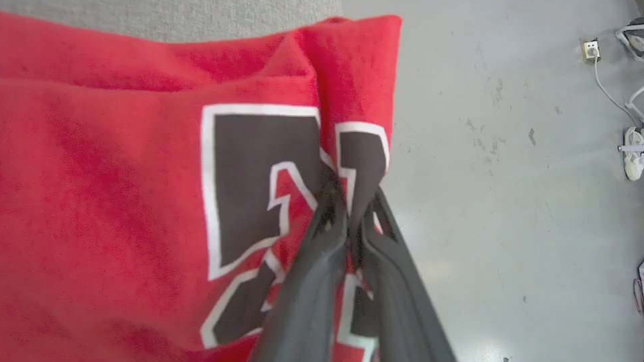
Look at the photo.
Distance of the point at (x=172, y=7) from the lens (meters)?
0.160 m.
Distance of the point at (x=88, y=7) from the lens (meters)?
0.138 m.
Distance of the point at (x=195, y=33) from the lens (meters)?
0.165 m.
